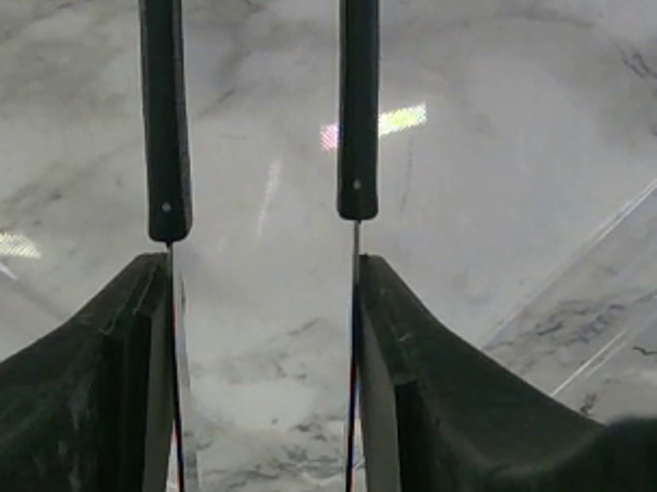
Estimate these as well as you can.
### Now find how far the surface at (390, 337) is from the surface at (336, 152). Report lengths in cm. No need to be exact. Reply in plain English.
I'd say 11 centimetres.

### Determine whether the surface at (336, 152) is positioned farther from the camera than the surface at (407, 301). Write 1 for yes and 0 for no.
1

### Which lies at the greater depth: the surface at (465, 93) or the surface at (390, 337)? Reply in plain English.
Looks like the surface at (465, 93).

